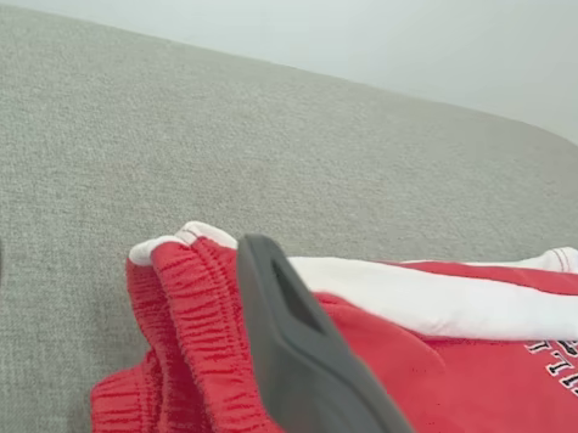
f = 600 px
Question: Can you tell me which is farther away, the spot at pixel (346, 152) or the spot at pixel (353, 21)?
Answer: the spot at pixel (353, 21)

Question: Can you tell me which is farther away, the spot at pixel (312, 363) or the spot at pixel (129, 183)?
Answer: the spot at pixel (129, 183)

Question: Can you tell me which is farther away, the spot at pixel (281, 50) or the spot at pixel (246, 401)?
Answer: the spot at pixel (281, 50)

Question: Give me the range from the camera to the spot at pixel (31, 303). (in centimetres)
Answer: ~18.0 centimetres

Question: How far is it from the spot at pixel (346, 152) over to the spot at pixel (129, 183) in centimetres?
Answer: ~16.3 centimetres

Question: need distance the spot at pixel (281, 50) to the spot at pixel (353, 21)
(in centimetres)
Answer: ~8.2 centimetres

